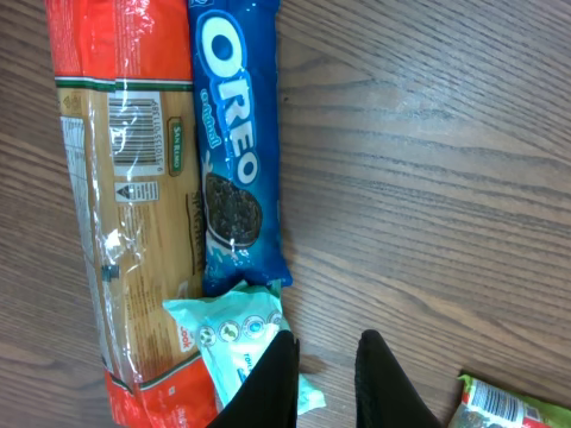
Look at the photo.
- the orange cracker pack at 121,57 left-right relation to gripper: left
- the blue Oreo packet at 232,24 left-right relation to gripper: left
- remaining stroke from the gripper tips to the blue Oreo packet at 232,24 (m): 0.146
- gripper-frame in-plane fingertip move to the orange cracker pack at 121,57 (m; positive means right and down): (-0.099, -0.059)
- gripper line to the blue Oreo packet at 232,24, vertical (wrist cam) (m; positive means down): -0.073
